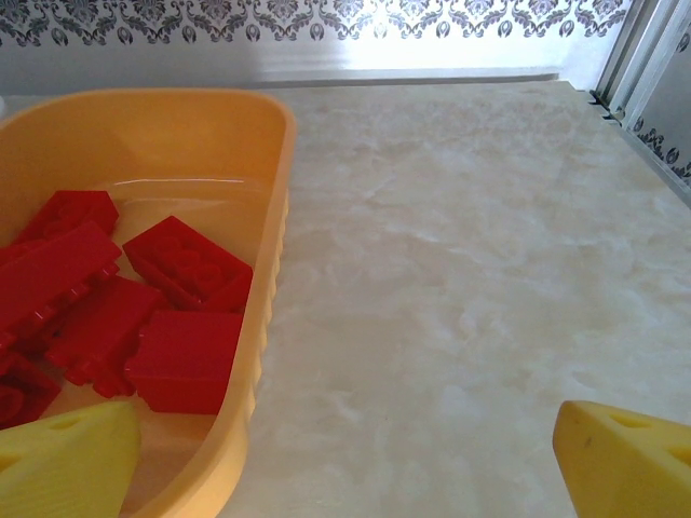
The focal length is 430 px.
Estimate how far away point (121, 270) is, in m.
0.236
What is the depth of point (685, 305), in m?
0.225
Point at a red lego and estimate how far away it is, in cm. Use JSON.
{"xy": [178, 371], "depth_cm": 16.2}
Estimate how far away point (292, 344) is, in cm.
20.9
